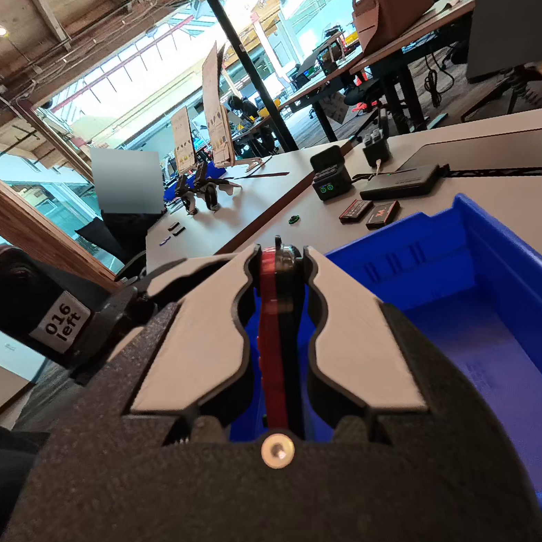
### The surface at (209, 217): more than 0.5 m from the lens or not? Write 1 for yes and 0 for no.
1

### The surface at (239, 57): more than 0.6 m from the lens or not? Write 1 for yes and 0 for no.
1

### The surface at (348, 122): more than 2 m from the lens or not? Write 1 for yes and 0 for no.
1

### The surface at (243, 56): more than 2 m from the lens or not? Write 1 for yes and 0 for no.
0

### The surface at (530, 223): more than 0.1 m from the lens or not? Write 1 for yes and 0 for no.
1

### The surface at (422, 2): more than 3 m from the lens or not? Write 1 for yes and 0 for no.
0

